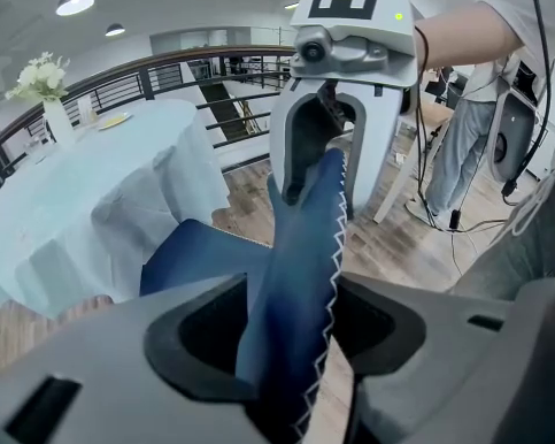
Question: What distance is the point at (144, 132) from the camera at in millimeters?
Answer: 366mm

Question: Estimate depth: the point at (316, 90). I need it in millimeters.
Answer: 112mm

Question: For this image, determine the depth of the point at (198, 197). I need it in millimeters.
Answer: 502mm

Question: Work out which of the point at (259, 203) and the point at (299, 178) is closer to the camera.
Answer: The point at (299, 178)

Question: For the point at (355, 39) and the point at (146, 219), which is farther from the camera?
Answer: The point at (146, 219)

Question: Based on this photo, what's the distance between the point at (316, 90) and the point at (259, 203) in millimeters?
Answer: 1154mm

